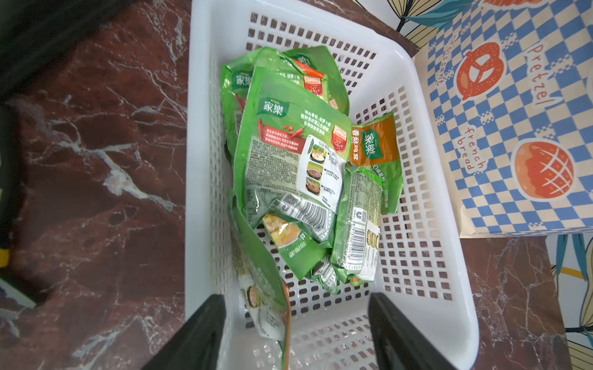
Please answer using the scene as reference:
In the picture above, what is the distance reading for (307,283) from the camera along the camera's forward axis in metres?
0.252

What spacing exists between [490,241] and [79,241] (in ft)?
2.149

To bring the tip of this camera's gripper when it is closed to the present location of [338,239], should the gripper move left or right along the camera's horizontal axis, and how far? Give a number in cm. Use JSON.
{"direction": "right", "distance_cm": 4.4}

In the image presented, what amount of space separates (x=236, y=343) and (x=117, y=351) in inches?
3.92

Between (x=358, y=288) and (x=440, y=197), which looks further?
(x=358, y=288)

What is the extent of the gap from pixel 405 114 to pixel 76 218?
14.66 inches

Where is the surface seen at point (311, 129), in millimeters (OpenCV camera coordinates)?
(16, -54, 216)

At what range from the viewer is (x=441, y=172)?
0.240 meters

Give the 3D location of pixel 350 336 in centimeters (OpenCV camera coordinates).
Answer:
(6.1, 16.0, 23.2)

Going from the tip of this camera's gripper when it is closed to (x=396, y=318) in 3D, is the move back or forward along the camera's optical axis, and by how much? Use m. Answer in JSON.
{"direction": "back", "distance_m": 0.020}

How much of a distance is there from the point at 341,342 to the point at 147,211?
0.241 m

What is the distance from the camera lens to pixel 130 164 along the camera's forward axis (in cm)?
21.3

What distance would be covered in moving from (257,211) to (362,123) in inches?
8.92

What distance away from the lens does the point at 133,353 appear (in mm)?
182

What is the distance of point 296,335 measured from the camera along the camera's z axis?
22.9 centimetres

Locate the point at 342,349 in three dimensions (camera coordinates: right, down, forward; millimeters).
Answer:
(48, 161, 216)

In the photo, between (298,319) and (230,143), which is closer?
(230,143)

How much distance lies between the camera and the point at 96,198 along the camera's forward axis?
0.643 ft

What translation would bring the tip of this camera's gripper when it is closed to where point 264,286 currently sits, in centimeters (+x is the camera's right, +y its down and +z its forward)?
(-2.2, 1.6, 4.8)

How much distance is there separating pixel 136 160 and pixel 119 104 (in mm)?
62

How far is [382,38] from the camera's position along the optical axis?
258mm

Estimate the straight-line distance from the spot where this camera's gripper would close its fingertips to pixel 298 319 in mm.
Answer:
173

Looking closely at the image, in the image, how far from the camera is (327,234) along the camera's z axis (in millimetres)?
212

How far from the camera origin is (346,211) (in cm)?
22.0

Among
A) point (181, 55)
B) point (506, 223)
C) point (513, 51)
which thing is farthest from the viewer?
point (181, 55)

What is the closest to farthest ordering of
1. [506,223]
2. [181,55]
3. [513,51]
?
[513,51] < [506,223] < [181,55]

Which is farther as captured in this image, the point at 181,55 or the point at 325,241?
the point at 181,55
